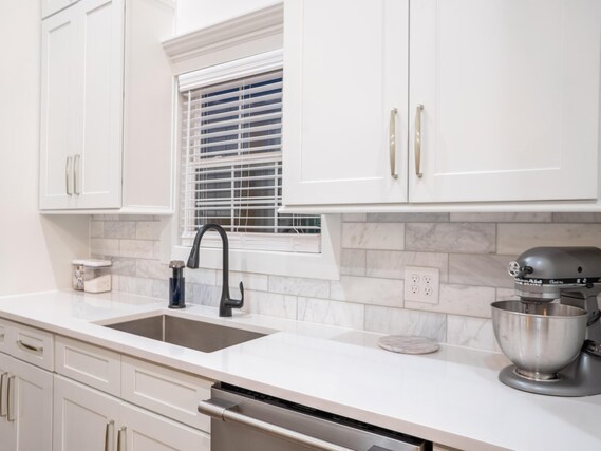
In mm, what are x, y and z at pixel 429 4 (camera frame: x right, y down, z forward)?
(345, -591, 1241)

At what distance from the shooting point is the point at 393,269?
1654 mm

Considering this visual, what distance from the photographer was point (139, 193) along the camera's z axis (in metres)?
2.17

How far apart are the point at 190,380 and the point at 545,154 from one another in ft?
3.65

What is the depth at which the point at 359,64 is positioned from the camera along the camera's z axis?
137 centimetres

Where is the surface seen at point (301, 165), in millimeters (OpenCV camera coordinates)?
(3, -194, 1487)

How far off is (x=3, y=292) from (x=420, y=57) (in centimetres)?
231

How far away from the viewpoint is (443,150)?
48.2 inches

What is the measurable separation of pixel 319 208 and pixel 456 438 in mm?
772

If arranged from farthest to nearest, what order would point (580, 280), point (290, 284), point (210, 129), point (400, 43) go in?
point (210, 129), point (290, 284), point (400, 43), point (580, 280)

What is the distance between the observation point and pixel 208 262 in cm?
217

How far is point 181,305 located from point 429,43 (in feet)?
4.97

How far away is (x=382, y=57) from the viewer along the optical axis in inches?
52.0

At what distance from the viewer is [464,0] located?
3.91 feet

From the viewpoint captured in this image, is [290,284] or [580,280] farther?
[290,284]

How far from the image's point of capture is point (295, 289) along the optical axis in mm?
1897

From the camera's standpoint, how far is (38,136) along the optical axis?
250 centimetres

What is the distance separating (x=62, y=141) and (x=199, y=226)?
0.85m

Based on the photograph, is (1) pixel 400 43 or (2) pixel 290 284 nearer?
(1) pixel 400 43

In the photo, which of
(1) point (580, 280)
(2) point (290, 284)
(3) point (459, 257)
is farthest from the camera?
(2) point (290, 284)

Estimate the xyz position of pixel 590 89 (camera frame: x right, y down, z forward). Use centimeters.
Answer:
(64, -30, 102)

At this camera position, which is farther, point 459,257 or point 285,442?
point 459,257

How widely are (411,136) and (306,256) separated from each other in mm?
751
